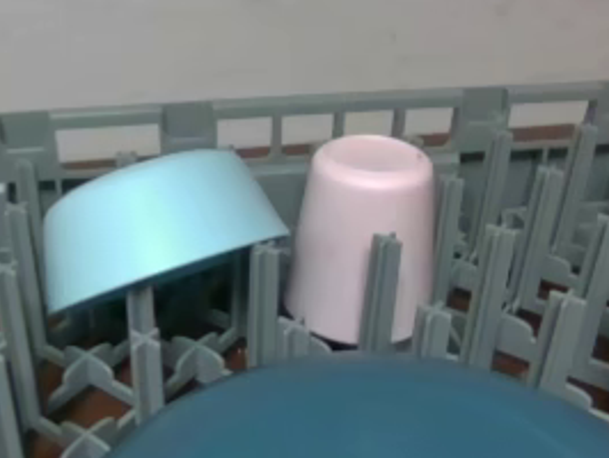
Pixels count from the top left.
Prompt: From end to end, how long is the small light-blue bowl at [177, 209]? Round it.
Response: 10 centimeters.

